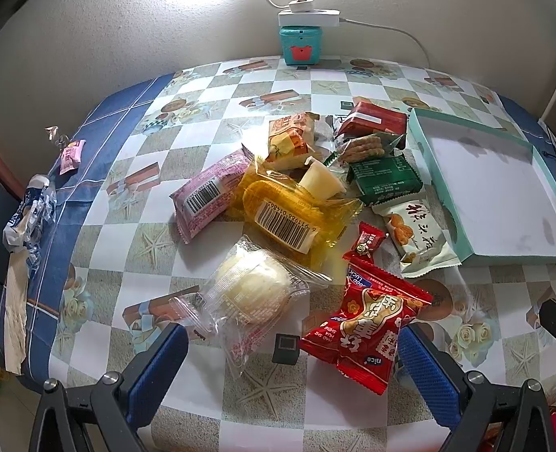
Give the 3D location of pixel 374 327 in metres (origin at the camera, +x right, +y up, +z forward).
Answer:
(0.062, -0.064, 0.140)

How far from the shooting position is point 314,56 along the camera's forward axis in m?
0.415

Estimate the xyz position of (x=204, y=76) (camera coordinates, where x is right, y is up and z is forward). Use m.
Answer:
(-0.162, 0.328, 0.451)

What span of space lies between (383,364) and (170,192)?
28.1 cm

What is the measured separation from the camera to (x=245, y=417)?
0.148 meters

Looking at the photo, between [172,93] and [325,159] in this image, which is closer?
[325,159]

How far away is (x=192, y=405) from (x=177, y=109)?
1.444 ft

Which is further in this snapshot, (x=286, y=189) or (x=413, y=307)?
(x=286, y=189)

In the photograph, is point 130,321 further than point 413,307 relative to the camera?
Yes

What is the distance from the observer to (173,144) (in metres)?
0.328

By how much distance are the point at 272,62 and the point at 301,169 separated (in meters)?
0.349

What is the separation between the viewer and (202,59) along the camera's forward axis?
1.580 feet

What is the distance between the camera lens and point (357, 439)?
12.7cm

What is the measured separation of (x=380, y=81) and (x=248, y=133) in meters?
0.286

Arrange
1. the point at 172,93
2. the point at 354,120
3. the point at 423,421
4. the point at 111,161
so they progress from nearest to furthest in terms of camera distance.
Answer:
1. the point at 423,421
2. the point at 354,120
3. the point at 111,161
4. the point at 172,93

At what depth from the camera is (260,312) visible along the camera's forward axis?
0.161 metres

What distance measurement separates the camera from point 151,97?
1.452 feet

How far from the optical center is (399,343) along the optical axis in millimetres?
98

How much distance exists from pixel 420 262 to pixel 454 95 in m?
0.443

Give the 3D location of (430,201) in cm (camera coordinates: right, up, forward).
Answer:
(16.9, 3.2, 23.9)

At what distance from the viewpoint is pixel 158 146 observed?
0.333m

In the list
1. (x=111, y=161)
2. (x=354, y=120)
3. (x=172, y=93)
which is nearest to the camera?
(x=354, y=120)

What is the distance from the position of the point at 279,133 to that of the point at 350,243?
14.3cm
